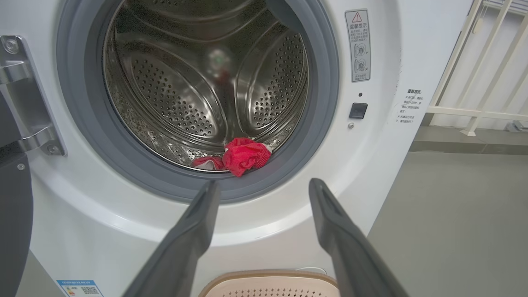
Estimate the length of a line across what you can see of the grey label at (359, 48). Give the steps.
Physical size ≈ 8.3 cm
Edge pixels: (356, 10), (363, 81)
Size in pixels = √((363 - 356)² + (81 - 10)²) = 71 px
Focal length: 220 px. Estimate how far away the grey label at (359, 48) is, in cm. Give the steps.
Distance = focal length × physical size / size in pixels = 220 × 8.3 / 71 = 25.7 cm
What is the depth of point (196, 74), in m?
0.598
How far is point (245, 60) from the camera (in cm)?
58.4
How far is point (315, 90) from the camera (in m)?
0.303
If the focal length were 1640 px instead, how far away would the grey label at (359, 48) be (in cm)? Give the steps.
Distance = focal length × physical size / size in pixels = 1640 × 8.3 / 71 = 191.7 cm
